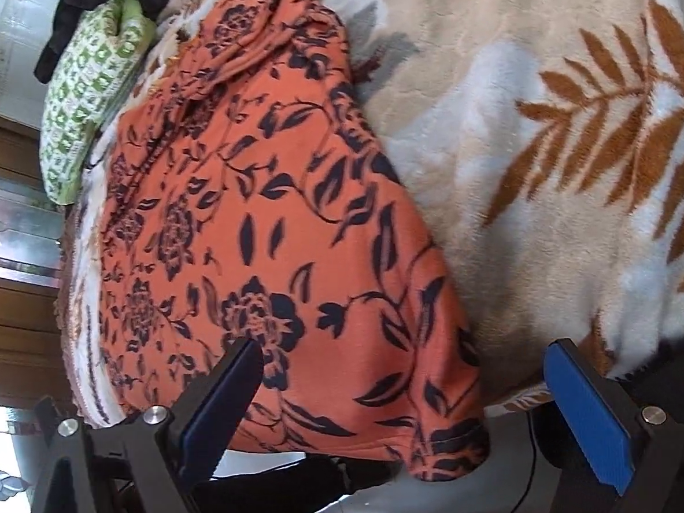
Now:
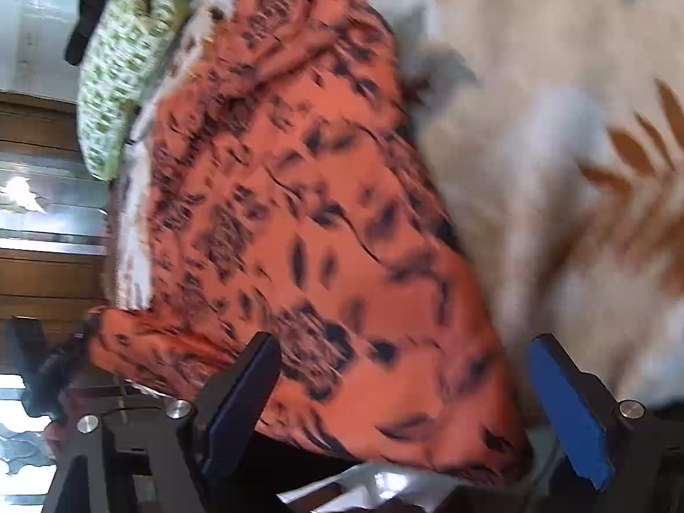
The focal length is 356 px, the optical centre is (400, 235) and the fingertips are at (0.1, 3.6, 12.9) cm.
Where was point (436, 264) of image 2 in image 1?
[384, 209]
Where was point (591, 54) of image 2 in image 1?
[522, 19]
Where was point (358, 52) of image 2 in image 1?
[314, 43]
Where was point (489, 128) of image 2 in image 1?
[431, 88]
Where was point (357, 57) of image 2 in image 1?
[312, 46]
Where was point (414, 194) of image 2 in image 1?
[362, 151]
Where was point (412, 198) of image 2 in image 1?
[359, 155]
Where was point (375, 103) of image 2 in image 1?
[326, 82]
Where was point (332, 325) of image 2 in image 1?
[279, 299]
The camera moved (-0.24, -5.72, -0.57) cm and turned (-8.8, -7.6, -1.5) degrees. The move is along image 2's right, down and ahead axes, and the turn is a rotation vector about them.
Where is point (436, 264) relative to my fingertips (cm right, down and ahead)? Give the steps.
Match in image 1: (384, 209)
Lens distortion: small
Without the rotation = (384, 209) rotated by (8.8, 7.6, 1.5) degrees = (433, 153)
Disparity in y = 153 - 264 = -111 px
Pixels from centre = 153 - 235 = -82 px
Depth = (focal length · move down - pixels from centre · move ahead) / disparity = (356 · (-5.72) - (-82) · (-0.57)) / (-111) = (-2036.32 - 46.74) / (-111) = -2083.06 / (-111) = 18.8 cm
Right of the camera = (x - centre x) · depth / focal length = (436 - 400) · 18.8 / 356 = 1.9 cm
Down from the camera = (y - centre y) · depth / focal length = (264 - 235) · 18.8 / 356 = 1.5 cm
From the fingertips = (right, down, depth) - fingertips = (1.9, 1.5, 18.8) - (0.1, 3.6, 12.9) = (1.8, -2.1, 5.9) cm
Between the fingers? no
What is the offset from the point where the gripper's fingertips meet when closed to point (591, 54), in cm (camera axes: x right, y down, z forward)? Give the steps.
Match in image 1: (522, 19)
Lens distortion: too large to triangulate
Depth ≈ 14.8 cm
Right of the camera ≈ 9.9 cm
Down from the camera ≈ -9.4 cm
From the fingertips = (right, down, depth) - fingertips = (9.9, -9.4, 14.8) - (0.1, 3.6, 12.9) = (9.8, -13.0, 1.9) cm
Between the fingers? no
